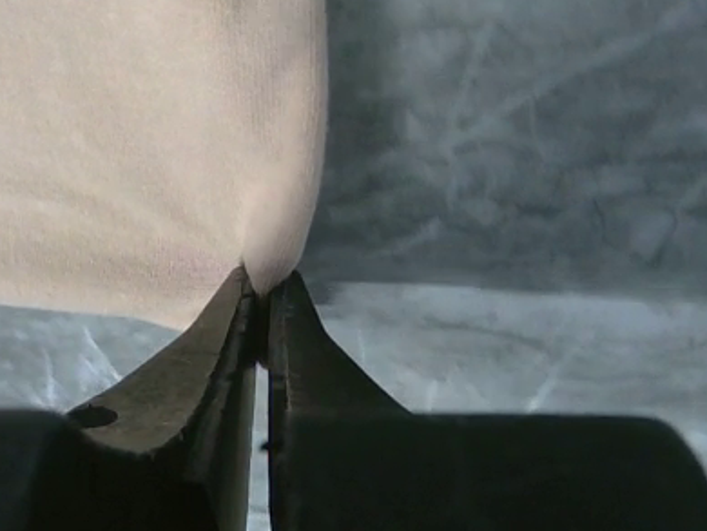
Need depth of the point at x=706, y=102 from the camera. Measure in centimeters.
10.7 centimeters
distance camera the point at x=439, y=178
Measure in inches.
5.0 inches
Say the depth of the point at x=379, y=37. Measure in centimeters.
11.0 centimeters
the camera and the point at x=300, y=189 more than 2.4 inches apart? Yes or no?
yes
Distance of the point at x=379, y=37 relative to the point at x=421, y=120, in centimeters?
1.7 centimeters
